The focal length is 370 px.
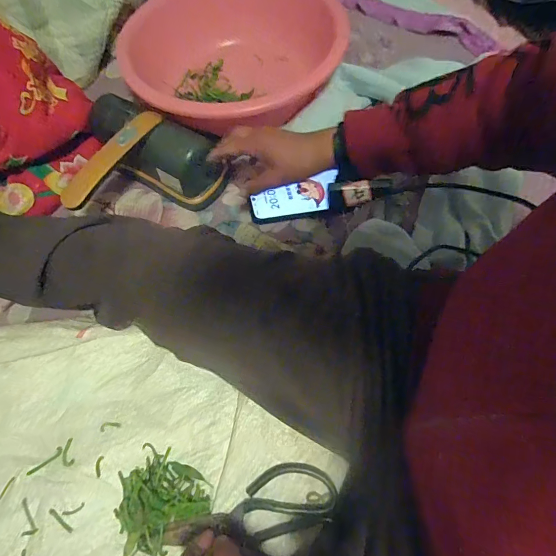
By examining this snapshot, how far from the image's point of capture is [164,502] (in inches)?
15.53

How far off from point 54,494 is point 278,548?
0.246 m

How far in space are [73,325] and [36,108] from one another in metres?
0.298

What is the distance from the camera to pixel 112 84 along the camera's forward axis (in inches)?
26.90

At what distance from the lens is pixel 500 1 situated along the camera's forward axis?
0.720m

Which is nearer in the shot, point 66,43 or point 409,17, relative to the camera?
point 66,43

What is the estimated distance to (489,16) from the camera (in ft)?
2.383

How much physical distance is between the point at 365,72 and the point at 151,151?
1.144 feet

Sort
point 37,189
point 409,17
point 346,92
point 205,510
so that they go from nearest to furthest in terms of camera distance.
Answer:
point 205,510, point 37,189, point 346,92, point 409,17

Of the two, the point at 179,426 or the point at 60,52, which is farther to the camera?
the point at 60,52

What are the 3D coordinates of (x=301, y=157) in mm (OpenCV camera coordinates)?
(26, -132, 409)

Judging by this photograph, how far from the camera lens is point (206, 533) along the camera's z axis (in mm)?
374

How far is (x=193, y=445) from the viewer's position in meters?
0.418

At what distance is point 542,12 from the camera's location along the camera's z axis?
686mm

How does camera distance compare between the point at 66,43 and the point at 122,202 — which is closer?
the point at 122,202

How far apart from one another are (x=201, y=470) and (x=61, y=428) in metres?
0.172

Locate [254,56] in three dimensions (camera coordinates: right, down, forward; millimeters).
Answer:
(-44, -410, 688)

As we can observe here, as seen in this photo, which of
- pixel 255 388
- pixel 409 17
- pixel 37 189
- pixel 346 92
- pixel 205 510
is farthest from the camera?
pixel 409 17

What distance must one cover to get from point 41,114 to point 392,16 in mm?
682

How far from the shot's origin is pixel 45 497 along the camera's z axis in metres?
0.398

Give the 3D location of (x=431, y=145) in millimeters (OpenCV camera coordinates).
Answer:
(145, -125, 354)

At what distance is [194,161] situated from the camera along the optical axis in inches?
19.85

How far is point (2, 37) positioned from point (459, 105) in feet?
1.805
